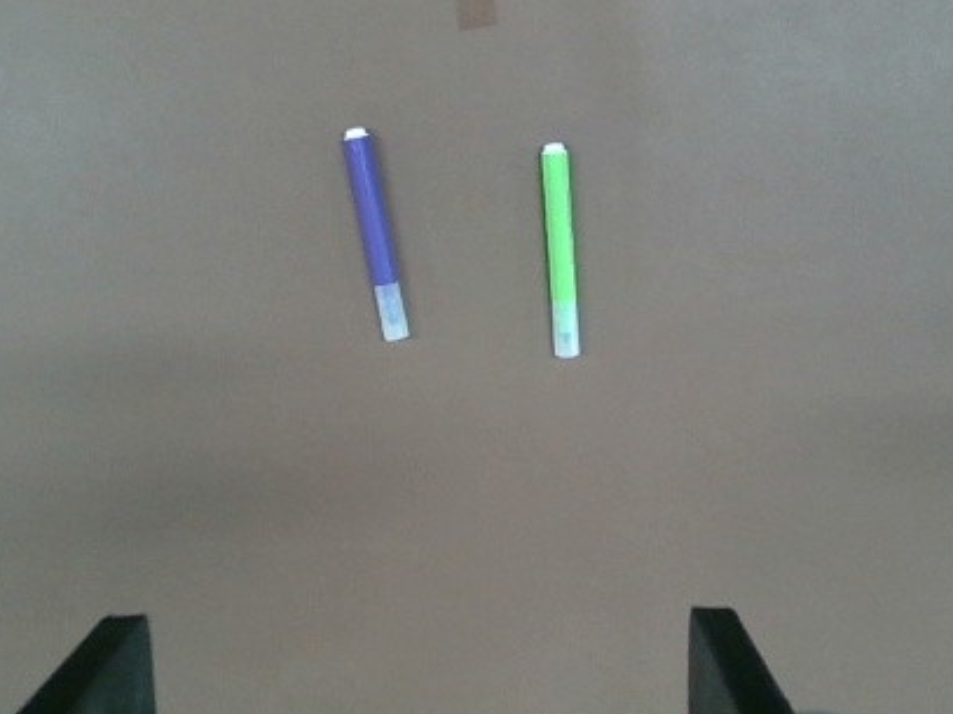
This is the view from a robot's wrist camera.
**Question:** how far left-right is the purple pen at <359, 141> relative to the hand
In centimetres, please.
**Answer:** left by 6.5 centimetres

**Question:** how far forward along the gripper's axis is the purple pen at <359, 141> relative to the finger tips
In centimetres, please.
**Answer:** 40.2 centimetres

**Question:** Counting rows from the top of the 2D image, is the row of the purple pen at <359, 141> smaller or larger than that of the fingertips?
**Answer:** smaller

